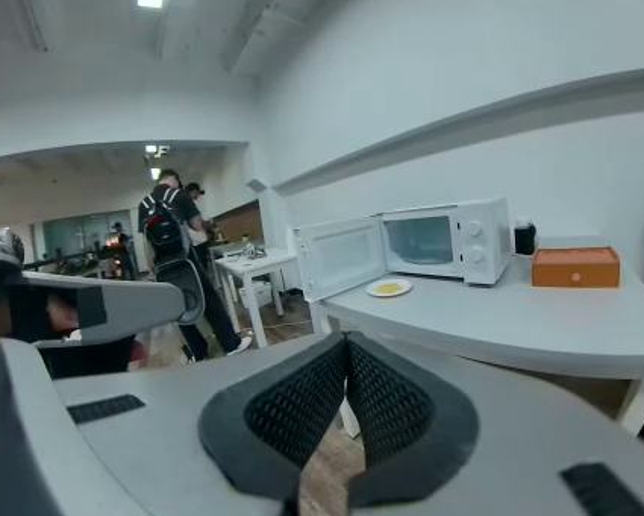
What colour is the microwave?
The microwave is white.
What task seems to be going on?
Putting food in a microwave
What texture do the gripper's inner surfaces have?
They have a grid of small raised or recessed cells.
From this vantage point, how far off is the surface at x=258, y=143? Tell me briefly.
The surface at x=258, y=143 is at a depth of 2780 millimetres.
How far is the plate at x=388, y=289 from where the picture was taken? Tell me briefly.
From the lens, the plate at x=388, y=289 is about 766 millimetres away.
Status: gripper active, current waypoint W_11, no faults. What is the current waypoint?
The current waypoint is W_11.
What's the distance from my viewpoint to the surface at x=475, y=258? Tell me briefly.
The surface at x=475, y=258 has a depth from the camera of 587 millimetres.
